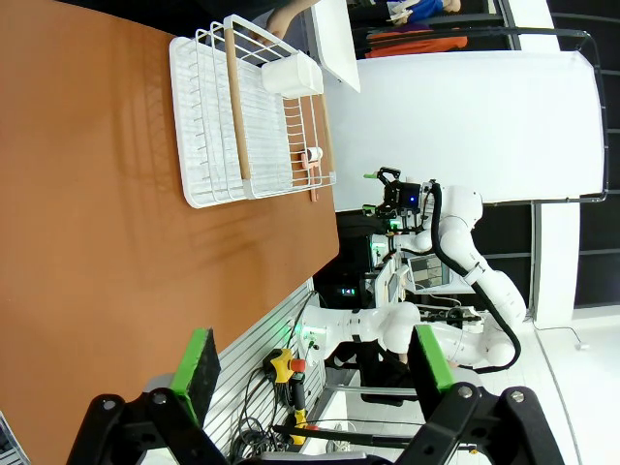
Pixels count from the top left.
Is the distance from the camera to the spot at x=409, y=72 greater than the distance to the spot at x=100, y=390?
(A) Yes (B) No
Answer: A
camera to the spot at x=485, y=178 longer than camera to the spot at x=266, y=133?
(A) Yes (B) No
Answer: A
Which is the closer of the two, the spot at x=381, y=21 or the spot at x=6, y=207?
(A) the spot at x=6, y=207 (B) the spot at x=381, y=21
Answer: A
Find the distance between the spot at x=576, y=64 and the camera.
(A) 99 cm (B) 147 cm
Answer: B
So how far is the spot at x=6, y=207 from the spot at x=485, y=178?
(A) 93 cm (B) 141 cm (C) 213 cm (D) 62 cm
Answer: C
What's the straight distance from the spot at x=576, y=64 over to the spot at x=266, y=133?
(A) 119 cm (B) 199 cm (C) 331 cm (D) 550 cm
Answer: B
